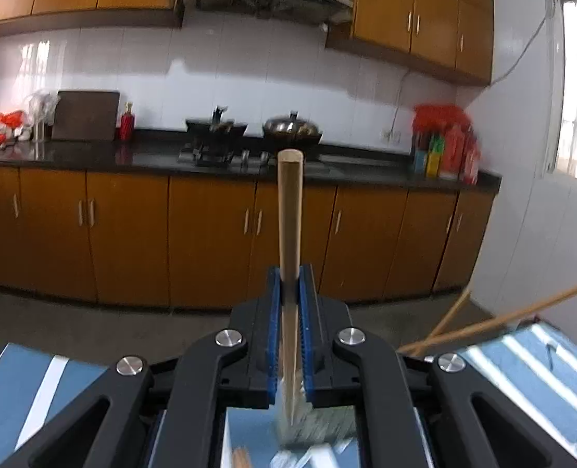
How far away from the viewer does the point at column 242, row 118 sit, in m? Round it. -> 1.78 m
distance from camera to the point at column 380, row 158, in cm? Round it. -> 209 cm
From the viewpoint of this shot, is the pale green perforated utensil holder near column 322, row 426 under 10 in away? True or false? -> false
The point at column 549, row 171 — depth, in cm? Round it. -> 142 cm
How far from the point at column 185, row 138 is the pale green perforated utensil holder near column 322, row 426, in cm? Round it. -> 170 cm
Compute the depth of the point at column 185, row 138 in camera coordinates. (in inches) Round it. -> 68 in
